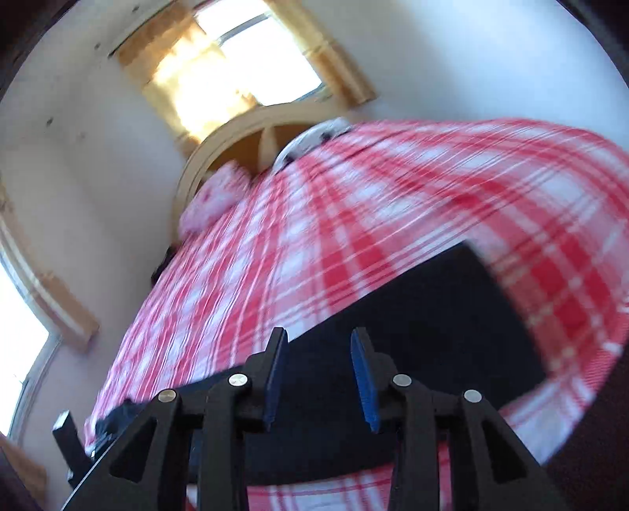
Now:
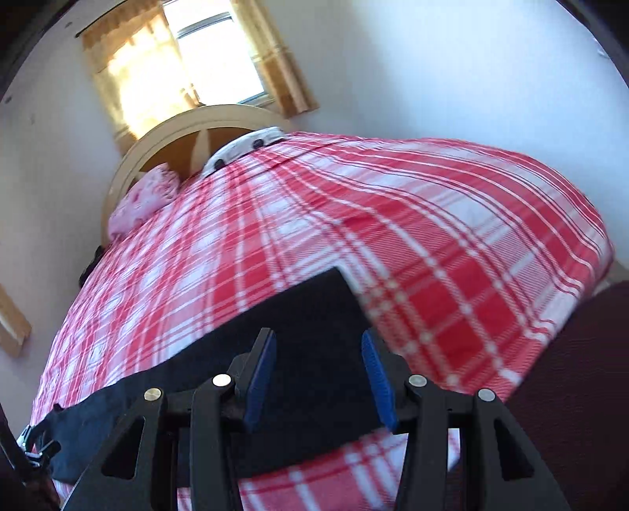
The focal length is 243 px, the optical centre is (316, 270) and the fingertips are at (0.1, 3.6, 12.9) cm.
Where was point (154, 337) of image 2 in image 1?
[253, 326]
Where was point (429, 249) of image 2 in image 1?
[539, 224]
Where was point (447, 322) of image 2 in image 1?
[561, 296]
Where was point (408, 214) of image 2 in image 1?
[511, 191]
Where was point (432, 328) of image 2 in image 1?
[551, 300]
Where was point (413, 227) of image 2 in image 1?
[519, 204]
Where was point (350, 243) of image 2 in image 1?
[465, 220]
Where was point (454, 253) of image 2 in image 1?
[559, 228]
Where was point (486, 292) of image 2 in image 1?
[588, 266]
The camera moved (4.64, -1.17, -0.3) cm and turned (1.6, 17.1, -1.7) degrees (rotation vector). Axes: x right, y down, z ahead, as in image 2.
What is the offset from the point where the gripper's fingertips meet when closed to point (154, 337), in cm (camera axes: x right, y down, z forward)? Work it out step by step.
In image 1: (253, 326)
Lens distortion: too large to triangulate
Depth ≈ 24.7 cm
Right of the camera ≈ -20.4 cm
Down from the camera ≈ 8.4 cm
From the fingertips = (right, down, depth) - fingertips = (-20.4, 8.4, 24.7) - (0.1, 3.6, 12.9) = (-20.5, 4.8, 11.8) cm
Between the fingers? no
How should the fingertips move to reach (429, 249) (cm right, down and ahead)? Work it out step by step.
In image 1: (539, 224)
Lens distortion: too large to triangulate
Depth ≈ 20.3 cm
Right of the camera ≈ 10.2 cm
Down from the camera ≈ -1.9 cm
From the fingertips = (right, down, depth) - fingertips = (10.2, -1.9, 20.3) - (0.1, 3.6, 12.9) = (10.1, -5.5, 7.4) cm
Between the fingers? no
